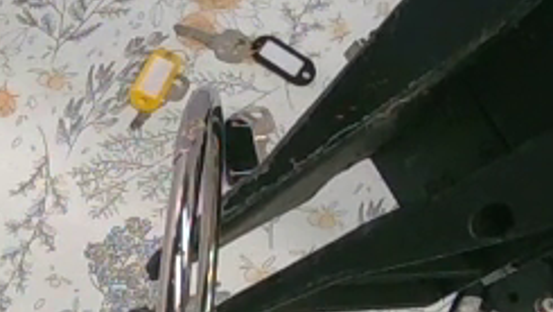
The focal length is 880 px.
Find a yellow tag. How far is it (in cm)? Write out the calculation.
Pixel: (163, 66)
Endpoints: (137, 109), (172, 53)
Size in pixels = √((172 - 137)² + (109 - 53)²) = 66 px
Physical size ≈ 4.7 cm
Depth = focal length · physical size / size in pixels = 880 · 4.7 / 66 = 62.7 cm
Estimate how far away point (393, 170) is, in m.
0.23
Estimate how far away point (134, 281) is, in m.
0.54
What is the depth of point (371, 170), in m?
0.58
